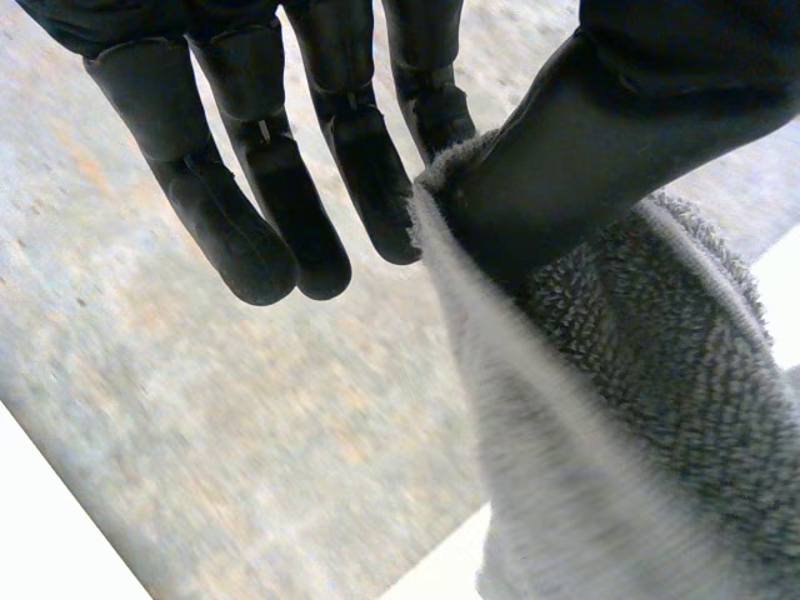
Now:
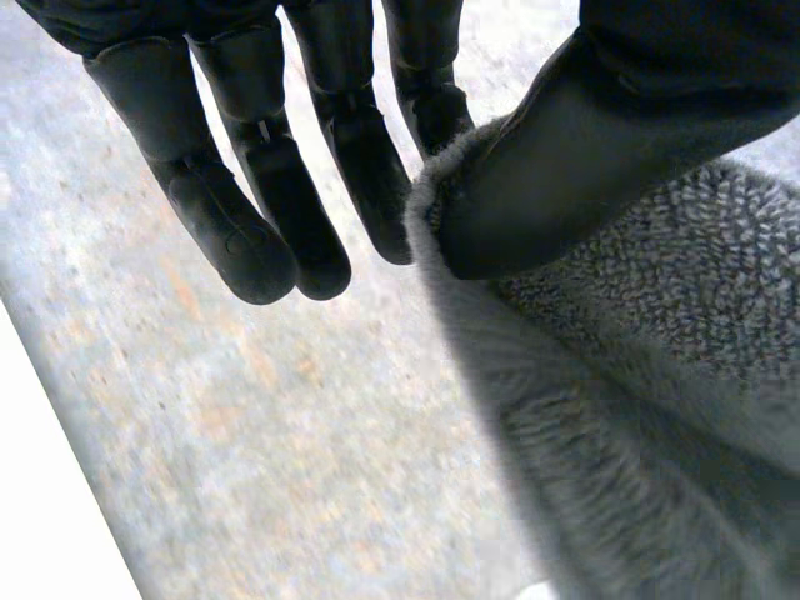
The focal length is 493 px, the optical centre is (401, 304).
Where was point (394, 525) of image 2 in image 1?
[379, 411]
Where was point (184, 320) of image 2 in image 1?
[92, 196]
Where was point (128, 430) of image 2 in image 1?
[42, 335]
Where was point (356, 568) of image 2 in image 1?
[340, 461]
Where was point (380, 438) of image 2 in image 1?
[353, 314]
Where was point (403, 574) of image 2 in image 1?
[394, 462]
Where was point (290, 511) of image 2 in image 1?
[255, 408]
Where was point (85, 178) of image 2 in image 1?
out of view
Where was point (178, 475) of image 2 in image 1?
[114, 381]
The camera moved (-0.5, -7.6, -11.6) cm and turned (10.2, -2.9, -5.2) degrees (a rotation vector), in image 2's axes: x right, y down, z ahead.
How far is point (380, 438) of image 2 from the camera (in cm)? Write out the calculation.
Same point in image 1: (353, 314)
Lens distortion: small
Without the rotation = (353, 314) rotated by (-10.2, 2.9, 5.2) degrees = (373, 399)
Shift in y = 399 - 438 = -39 px
Pixels from centre = 399 - 304 = 95 px
Depth = (focal length × move down - pixels from centre × move ahead) / shift = (493 × (-7.6) - 95 × (-11.6)) / (-39) = (-3746.8 - (-1102)) / (-39) = -2644.8 / (-39) = 67.8 cm
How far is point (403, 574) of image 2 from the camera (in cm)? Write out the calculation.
Same point in image 1: (394, 462)
Lens distortion: small
Without the rotation = (394, 462) rotated by (-10.2, 2.9, 5.2) degrees = (400, 565)
Shift in y = 565 - 574 = -9 px, too small to triangulate
Depth ≈ 63.1 cm
